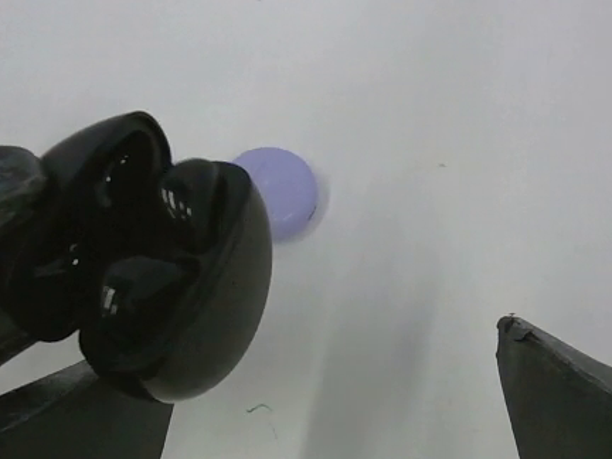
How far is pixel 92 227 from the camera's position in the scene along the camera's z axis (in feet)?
0.326

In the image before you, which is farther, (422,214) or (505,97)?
(505,97)

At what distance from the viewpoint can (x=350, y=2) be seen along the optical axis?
0.352m

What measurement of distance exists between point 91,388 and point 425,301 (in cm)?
18.9

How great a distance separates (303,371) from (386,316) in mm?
46

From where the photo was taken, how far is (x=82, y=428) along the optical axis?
9.4cm

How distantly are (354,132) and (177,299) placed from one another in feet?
0.742

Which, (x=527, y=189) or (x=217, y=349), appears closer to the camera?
(x=217, y=349)

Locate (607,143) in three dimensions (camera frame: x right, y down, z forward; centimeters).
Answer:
(16.7, -4.8, 29.7)

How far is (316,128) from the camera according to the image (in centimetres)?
30.9

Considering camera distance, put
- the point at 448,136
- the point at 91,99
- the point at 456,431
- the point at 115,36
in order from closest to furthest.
the point at 456,431 → the point at 448,136 → the point at 91,99 → the point at 115,36

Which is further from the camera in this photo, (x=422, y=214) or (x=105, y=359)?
(x=422, y=214)

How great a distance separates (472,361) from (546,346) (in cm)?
14.1

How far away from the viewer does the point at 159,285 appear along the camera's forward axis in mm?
96

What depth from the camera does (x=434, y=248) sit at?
273mm

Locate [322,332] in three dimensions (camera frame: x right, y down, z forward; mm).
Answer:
(8, 48, 257)

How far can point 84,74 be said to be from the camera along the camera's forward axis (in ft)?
1.092

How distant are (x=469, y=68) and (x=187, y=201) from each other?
10.48 inches

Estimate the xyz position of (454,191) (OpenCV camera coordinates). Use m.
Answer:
(0.078, -0.020, 0.287)

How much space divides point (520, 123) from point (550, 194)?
47mm

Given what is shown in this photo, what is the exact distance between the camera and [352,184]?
0.292m

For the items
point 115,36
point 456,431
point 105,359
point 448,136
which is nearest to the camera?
point 105,359

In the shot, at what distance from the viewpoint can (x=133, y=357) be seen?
0.096 metres
